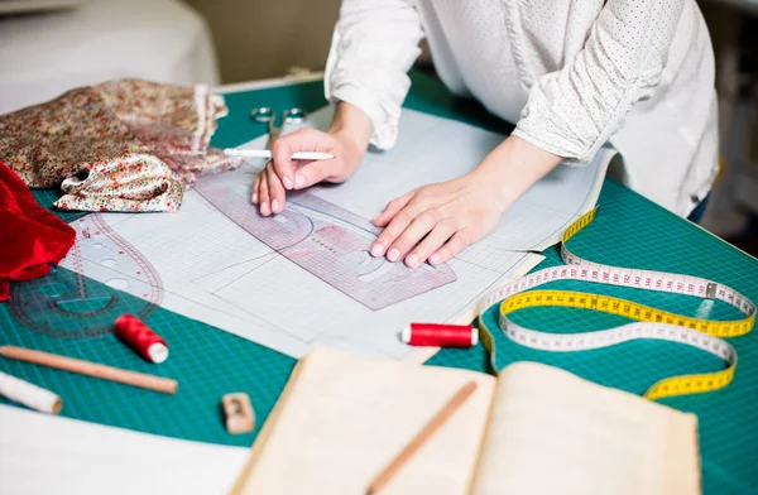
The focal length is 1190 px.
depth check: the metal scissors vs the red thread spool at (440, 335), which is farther metal scissors
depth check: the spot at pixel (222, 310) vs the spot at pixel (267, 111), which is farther spot at pixel (267, 111)
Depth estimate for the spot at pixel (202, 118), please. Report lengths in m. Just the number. 1.51
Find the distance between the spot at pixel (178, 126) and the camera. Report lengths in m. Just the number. 1.48
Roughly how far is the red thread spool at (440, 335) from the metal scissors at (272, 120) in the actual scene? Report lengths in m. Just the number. 0.52
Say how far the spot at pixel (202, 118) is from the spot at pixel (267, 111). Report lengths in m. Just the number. 0.10
